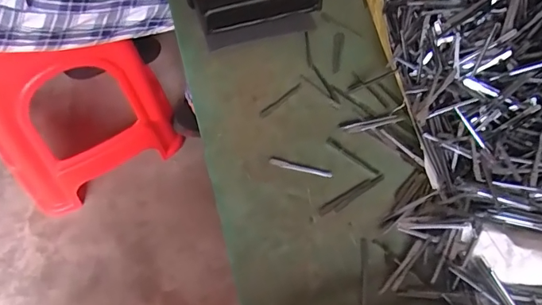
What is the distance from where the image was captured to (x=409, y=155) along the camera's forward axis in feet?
1.671

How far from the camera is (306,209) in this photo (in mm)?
483

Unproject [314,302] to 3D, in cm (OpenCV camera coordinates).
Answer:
(4.0, 14.0, 42.9)

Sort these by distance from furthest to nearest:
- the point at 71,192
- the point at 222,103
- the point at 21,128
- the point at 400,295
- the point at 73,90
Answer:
1. the point at 73,90
2. the point at 71,192
3. the point at 21,128
4. the point at 222,103
5. the point at 400,295

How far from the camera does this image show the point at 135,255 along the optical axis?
1.107 m

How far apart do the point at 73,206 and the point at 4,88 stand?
38.8cm

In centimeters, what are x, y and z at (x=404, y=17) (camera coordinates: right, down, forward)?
(16.2, -16.5, 56.0)

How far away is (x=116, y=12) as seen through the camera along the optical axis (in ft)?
2.541

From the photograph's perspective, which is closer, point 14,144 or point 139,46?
point 14,144

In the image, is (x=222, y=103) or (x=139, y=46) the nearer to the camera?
(x=222, y=103)

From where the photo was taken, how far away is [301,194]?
493 mm

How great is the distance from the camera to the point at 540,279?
0.424 metres

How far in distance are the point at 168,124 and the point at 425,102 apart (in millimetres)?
816

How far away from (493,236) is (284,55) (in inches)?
12.89

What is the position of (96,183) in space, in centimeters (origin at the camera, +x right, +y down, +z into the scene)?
(-45.3, 7.9, 119.4)

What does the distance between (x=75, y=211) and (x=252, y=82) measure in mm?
776

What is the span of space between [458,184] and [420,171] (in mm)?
46

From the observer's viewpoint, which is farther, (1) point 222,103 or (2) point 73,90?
(2) point 73,90

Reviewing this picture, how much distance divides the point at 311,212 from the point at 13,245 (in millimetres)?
905

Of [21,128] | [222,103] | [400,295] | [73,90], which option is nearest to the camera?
[400,295]

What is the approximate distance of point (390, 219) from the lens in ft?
1.547

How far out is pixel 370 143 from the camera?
20.69 inches

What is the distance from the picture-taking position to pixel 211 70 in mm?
601
